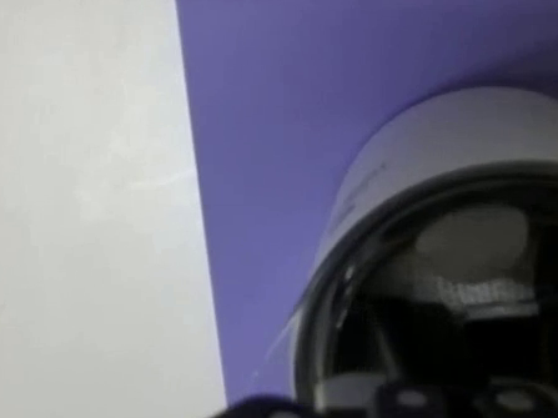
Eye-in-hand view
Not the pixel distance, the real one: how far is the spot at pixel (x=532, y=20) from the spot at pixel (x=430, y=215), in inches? 4.0
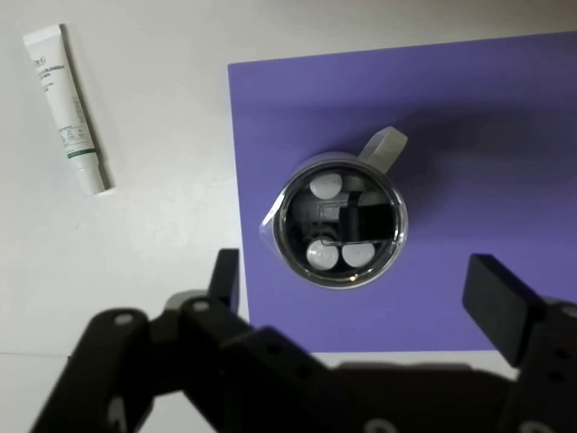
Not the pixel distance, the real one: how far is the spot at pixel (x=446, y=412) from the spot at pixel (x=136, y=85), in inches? 14.2
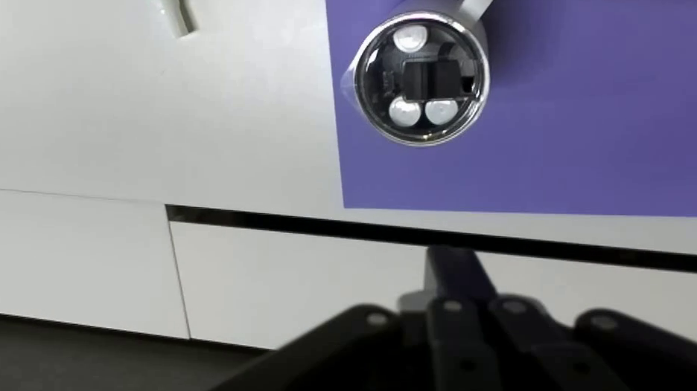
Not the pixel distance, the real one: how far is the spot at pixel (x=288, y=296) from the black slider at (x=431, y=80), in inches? 12.1
